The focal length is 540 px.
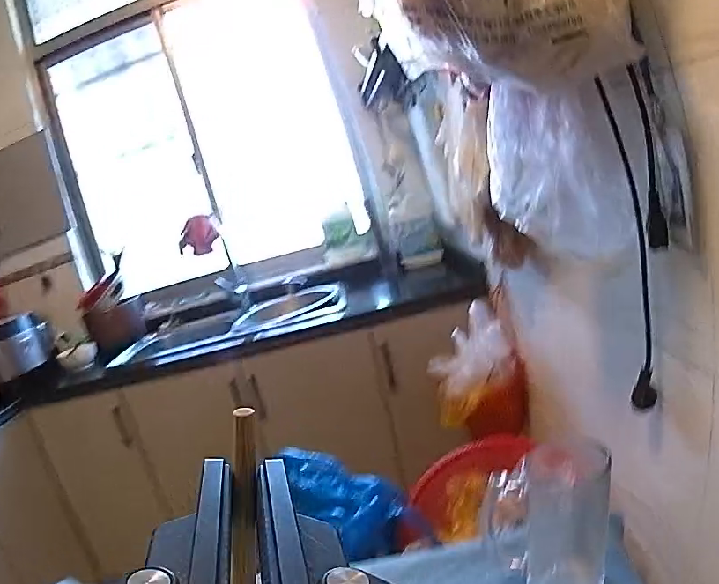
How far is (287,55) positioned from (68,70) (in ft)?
3.03

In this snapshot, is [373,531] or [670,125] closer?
[670,125]

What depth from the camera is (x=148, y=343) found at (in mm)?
1718

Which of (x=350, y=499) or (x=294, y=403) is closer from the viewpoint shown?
(x=350, y=499)

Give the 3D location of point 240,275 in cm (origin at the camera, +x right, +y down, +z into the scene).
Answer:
(-44.6, -6.5, 201.6)

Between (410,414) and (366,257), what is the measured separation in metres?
0.69

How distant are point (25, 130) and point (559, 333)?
2009mm

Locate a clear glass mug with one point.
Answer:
[562,528]

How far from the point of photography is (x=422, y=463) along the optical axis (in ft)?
4.97

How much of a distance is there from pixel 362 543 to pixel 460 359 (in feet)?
1.96

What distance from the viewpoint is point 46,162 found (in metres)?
1.82

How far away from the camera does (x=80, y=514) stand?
151.5 centimetres

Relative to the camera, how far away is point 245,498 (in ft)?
0.37

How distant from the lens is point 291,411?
1469 mm

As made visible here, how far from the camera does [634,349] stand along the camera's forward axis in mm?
659

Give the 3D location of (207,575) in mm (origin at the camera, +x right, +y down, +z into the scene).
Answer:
(-23, 46, 77)

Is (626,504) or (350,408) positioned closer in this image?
(626,504)

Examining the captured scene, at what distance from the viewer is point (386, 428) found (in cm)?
149.0
